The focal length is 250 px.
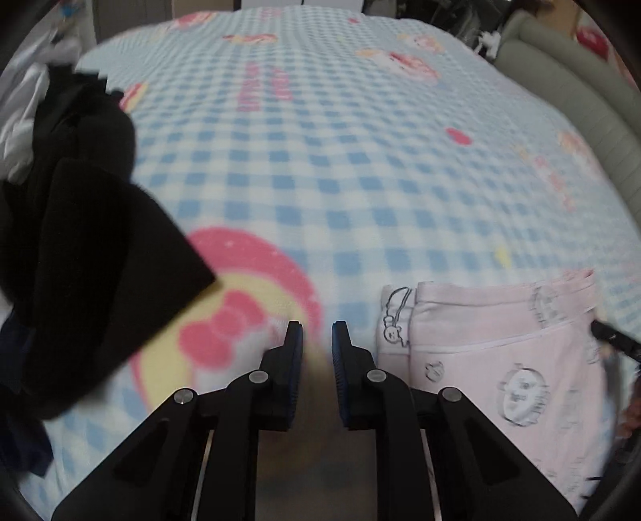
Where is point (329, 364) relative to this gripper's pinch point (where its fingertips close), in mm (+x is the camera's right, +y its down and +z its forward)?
(5, 8, -29)

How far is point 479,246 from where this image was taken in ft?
0.45

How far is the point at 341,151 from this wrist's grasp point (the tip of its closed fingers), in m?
0.12

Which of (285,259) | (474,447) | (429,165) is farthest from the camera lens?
(429,165)

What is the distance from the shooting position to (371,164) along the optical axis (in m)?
0.15

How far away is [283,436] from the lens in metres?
0.09

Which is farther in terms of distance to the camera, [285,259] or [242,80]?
[242,80]

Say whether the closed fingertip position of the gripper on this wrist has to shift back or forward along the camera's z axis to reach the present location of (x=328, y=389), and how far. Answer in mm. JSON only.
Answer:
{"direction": "back", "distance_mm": 32}

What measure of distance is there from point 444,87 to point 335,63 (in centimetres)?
23.4

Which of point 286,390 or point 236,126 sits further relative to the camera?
point 236,126

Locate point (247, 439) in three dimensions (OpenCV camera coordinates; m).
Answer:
(-0.017, 0.042, 0.048)

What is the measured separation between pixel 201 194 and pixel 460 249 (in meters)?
0.15

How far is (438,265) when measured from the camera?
0.408 ft

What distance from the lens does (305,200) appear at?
0.13m

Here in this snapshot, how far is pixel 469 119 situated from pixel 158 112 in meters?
0.41

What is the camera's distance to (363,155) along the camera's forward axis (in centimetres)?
15.7

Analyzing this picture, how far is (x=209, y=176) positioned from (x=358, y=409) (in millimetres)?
136

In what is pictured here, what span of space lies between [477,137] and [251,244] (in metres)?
0.32

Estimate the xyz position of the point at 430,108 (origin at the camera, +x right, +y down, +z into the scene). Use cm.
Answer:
(14.9, -20.9, 25.1)

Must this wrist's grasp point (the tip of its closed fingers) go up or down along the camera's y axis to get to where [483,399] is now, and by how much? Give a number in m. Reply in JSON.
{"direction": "down", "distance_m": 0.038}

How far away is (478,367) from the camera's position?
10.8 centimetres

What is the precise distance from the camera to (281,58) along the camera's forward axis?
25.4 cm

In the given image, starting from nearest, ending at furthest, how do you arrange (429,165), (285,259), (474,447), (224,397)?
(474,447) → (224,397) → (285,259) → (429,165)

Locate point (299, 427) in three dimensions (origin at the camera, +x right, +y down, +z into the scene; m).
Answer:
(-0.008, 0.070, 0.091)

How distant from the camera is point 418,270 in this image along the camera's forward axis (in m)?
0.12

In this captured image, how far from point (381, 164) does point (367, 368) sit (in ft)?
0.44

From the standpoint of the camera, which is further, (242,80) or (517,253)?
(242,80)
